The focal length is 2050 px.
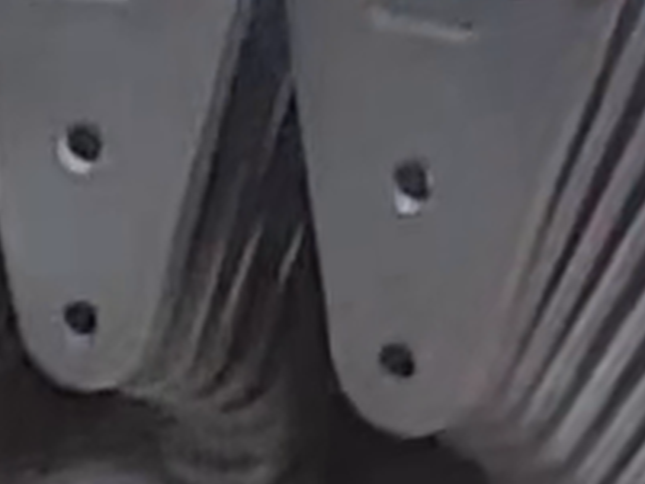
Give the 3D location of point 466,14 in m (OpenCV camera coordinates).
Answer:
(0.027, -0.042, 0.377)

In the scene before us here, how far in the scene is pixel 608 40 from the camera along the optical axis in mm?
373

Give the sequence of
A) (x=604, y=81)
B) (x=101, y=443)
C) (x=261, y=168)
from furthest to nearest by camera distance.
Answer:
1. (x=101, y=443)
2. (x=261, y=168)
3. (x=604, y=81)

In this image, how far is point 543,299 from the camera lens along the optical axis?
16.14 inches

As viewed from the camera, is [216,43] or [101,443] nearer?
[216,43]

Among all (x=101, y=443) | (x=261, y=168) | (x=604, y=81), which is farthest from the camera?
(x=101, y=443)

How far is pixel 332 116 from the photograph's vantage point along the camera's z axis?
395 millimetres

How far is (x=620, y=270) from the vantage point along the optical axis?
43.2 centimetres

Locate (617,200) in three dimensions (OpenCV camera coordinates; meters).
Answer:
(0.060, -0.009, 0.418)

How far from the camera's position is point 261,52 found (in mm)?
404

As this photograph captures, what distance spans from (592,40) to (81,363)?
0.412 feet

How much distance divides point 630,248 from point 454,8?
0.080 meters

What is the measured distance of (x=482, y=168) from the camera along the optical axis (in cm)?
38.4

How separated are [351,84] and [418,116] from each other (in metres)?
0.015

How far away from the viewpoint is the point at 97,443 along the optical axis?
1.666 feet

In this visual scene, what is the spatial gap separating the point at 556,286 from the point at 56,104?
0.348ft

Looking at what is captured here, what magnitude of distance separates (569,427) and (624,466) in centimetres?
2.9

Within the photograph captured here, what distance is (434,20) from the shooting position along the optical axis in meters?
0.380

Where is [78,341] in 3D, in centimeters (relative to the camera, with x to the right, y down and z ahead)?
(-5.0, 2.0, 41.7)

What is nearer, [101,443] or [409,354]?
[409,354]

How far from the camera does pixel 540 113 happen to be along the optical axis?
37.6 centimetres

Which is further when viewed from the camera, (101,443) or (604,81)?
(101,443)

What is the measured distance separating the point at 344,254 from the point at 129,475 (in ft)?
0.407
